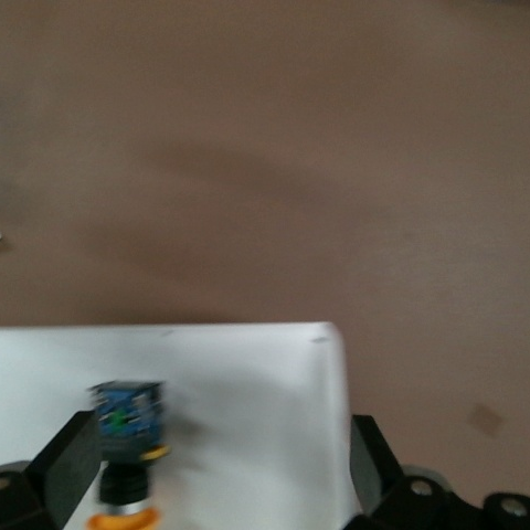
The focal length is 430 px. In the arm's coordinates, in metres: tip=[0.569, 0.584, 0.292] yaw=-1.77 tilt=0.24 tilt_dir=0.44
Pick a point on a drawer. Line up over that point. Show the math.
Drawer: at (265, 377)
Going straight down, the gripper lands at: (260, 377)
Gap right in the image ~ 0.003 m
Gap up in the image ~ 0.000 m
Image right, in the arm's axes = (cos(yaw), sin(yaw)) = (cos(-1.77), sin(-1.77)) = (-0.198, -0.980)
Image up, in the arm's axes = (-sin(yaw), cos(yaw)) = (0.980, -0.198)
Move = gap right * image right + gap up * image up = 0.003 * (-0.198, -0.980) + 0.000 * (0.980, -0.198) = (-0.001, -0.003) m
Target = tip + move = (0.569, 0.584) + (-0.001, -0.003) = (0.568, 0.581) m
Distance to move = sqrt((-0.001)**2 + (-0.003)**2) = 0.003 m
Lined up before moving (within 0.02 m)? 0.003 < 0.02, so yes
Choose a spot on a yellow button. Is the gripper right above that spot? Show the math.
Yellow button: at (156, 453)
Going straight down, the gripper lands at: (260, 377)
Gap right in the image ~ -0.056 m
Gap up in the image ~ -0.038 m
Image right, in the arm's axes = (cos(yaw), sin(yaw)) = (cos(-1.77), sin(-1.77)) = (-0.198, -0.980)
Image up, in the arm's axes = (-sin(yaw), cos(yaw)) = (0.980, -0.198)
Move = gap right * image right + gap up * image up = -0.056 * (-0.198, -0.980) + (-0.038) * (0.980, -0.198) = (-0.026, 0.062) m
Target = tip + move = (0.569, 0.584) + (-0.026, 0.062) = (0.543, 0.646) m
Distance to move = sqrt((-0.026)**2 + 0.062**2) = 0.067 m
Lined up (within 0.02 m)? 0.067 >= 0.02, so no
